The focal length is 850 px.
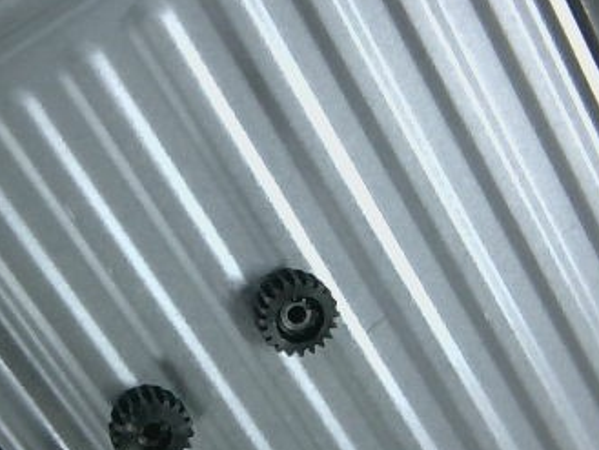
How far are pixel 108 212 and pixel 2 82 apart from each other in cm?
4.1

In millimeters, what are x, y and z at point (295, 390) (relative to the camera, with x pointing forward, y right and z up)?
(239, -1, -47)

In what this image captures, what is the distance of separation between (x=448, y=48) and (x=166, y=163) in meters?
0.08

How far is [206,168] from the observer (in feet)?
0.72

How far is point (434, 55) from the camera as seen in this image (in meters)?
0.23

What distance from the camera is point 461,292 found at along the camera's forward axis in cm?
24.4

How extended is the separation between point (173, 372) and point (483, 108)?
11.0 cm

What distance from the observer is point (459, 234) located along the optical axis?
241 millimetres

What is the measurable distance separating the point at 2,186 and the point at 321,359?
0.10 metres

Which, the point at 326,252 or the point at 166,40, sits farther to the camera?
the point at 326,252

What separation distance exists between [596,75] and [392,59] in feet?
0.19

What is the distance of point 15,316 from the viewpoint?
0.22 metres

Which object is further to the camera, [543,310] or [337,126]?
[543,310]

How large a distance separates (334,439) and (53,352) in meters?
0.08

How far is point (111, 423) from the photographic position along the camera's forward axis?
220mm

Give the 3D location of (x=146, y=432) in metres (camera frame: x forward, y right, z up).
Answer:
(0.218, -0.040, -0.055)

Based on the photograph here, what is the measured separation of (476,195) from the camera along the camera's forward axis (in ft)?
0.79

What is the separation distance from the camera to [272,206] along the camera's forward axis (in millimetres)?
227

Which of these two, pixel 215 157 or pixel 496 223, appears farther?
pixel 496 223

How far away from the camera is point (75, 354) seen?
0.729 feet

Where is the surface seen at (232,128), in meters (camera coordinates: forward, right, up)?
(0.220, -0.018, 0.025)
